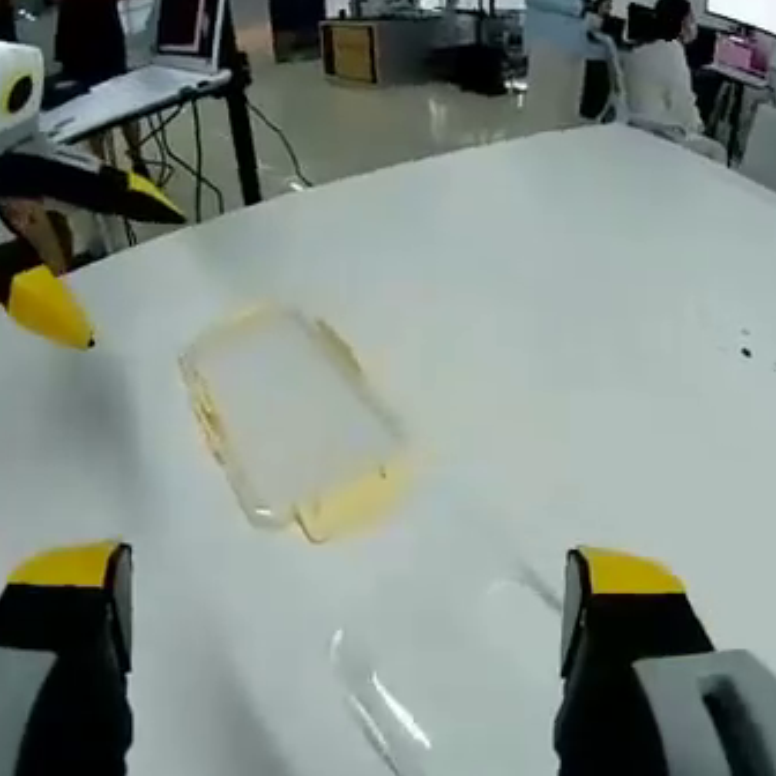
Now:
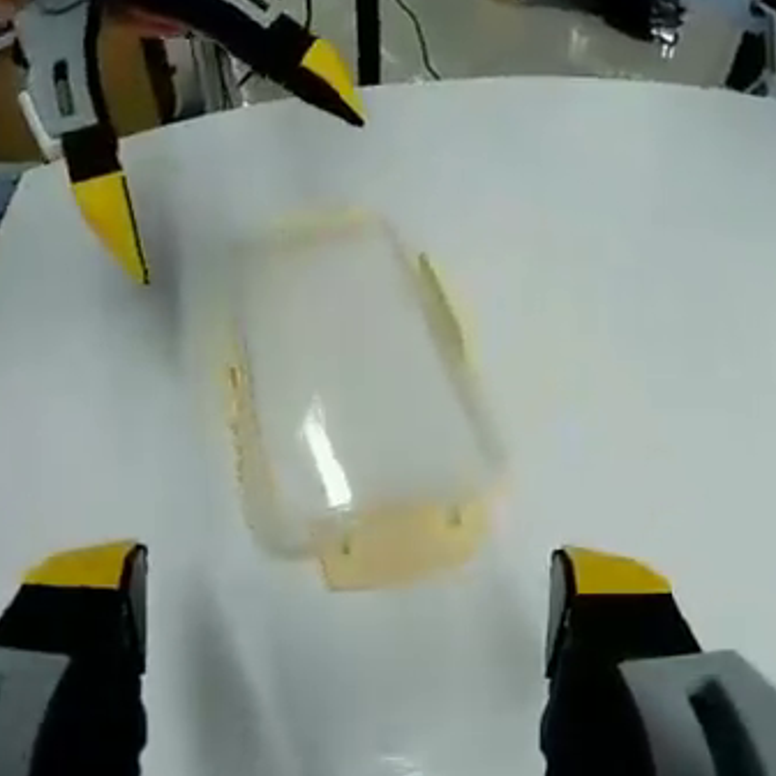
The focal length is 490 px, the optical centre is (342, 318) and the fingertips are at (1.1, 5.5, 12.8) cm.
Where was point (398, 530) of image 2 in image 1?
[347, 491]
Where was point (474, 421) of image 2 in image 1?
[381, 417]
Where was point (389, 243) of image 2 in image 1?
[293, 321]
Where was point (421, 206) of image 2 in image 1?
[323, 290]
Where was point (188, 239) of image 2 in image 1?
[139, 346]
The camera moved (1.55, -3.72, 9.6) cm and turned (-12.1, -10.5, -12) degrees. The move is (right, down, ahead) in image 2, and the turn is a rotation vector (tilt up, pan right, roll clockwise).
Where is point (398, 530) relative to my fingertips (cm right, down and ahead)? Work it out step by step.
Same point in image 1: (347, 491)
Lens distortion: significant, but it mostly cancels in the depth
Corrected for the turn = (347, 491) rotated by (12.1, 10.5, 12) degrees = (411, 390)
Shift in y = 390 - 530 = -140 px
Pixels from centre = 390 - 318 = 72 px
Depth = (focal length * move down - pixels from centre * move ahead) / shift = (490 * (-3.72) - 72 * 9.6) / (-140) = (-1822.8 - 691.2) / (-140) = -2514 / (-140) = 18.0 cm
Right of the camera ~ 2.2 cm
Down from the camera ~ 8.3 cm
From the fingertips = (right, down, depth) - fingertips = (2.2, 8.3, 18.0) - (1.1, 5.5, 12.8) = (1.1, 2.8, 5.2) cm
Is that point where the fingertips would close? no
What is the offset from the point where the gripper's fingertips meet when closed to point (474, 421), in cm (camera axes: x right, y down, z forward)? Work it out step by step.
Same point in image 1: (381, 417)
Lens distortion: small
Corrected for the turn = (381, 417) rotated by (12.1, 10.5, 12) degrees = (460, 329)
Shift in y = 329 - 421 = -92 px
Pixels from centre = 329 - 318 = 11 px
Depth = (focal length * move down - pixels from centre * move ahead) / shift = (490 * (-3.72) - 11 * 9.6) / (-92) = (-1822.8 - 105.6) / (-92) = -1928.4 / (-92) = 21.0 cm
Right of the camera ~ 5.9 cm
Down from the camera ~ 4.6 cm
From the fingertips = (right, down, depth) - fingertips = (5.9, 4.6, 21.0) - (1.1, 5.5, 12.8) = (4.8, -0.9, 8.2) cm
Is that point where the fingertips would close? no
